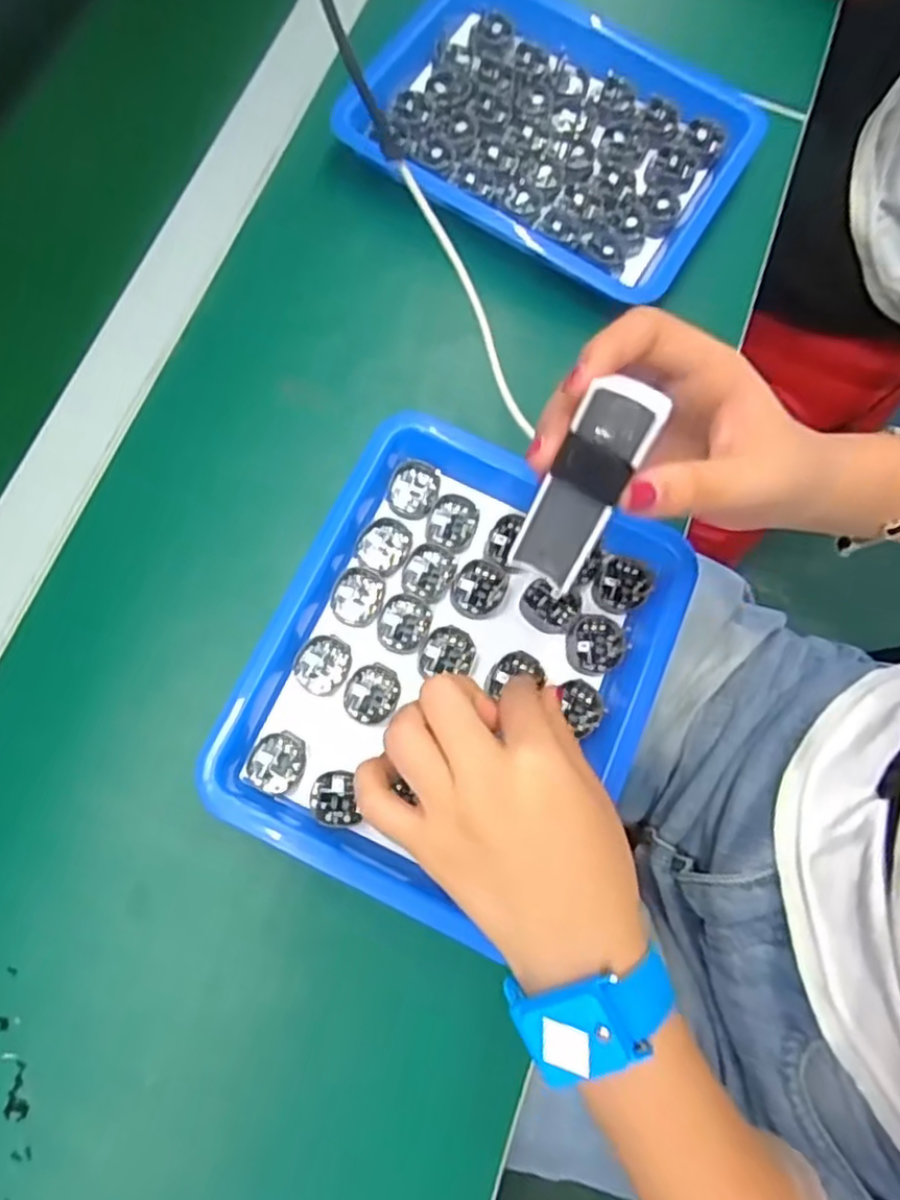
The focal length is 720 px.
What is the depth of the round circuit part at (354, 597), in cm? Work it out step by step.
Endpoints: (357, 566), (357, 627)
True span ≈ 3.0 cm
Apparent span = 627 - 566 = 61 px
Depth = focal length * true span / apparent span = 720 * 3.0 / 61 = 35.4 cm
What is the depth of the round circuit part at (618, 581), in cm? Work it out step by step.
Endpoints: (634, 559), (610, 613)
True span ≈ 3.0 cm
Apparent span = sqrt((634 - 610)^2 + (613 - 559)^2) = 59 px
Depth = focal length * true span / apparent span = 720 * 3.0 / 59 = 36.6 cm
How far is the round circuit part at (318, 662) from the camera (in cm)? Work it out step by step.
Endpoints: (339, 639), (306, 691)
True span ≈ 3.0 cm
Apparent span = sqrt((339 - 306)^2 + (691 - 639)^2) = 62 px
Depth = focal length * true span / apparent span = 720 * 3.0 / 62 = 34.8 cm
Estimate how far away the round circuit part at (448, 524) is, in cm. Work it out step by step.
Endpoints: (464, 497), (441, 546)
True span ≈ 2.8 cm
Apparent span = sqrt((464 - 441)^2 + (546 - 497)^2) = 54 px
Depth = focal length * true span / apparent span = 720 * 2.8 / 54 = 37.3 cm
